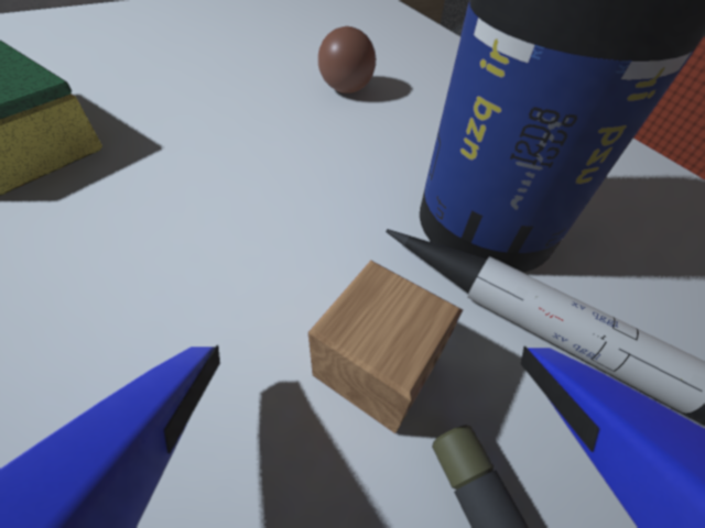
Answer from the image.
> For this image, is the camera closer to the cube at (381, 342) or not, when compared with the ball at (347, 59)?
Yes
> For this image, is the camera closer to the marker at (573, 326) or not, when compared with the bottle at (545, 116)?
No
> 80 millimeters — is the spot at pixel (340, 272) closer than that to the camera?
No
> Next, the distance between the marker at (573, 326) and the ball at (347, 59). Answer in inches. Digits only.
7.9
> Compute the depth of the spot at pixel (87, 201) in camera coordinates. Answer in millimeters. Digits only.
186
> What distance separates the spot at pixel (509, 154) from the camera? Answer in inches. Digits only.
4.9
